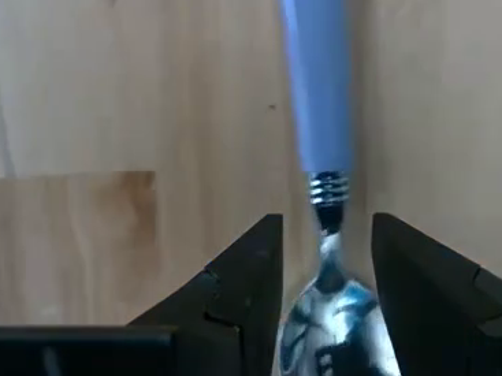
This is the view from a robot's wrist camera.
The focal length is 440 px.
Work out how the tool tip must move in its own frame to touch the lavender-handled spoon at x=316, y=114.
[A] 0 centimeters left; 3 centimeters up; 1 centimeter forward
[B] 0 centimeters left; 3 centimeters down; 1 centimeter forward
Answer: [A]
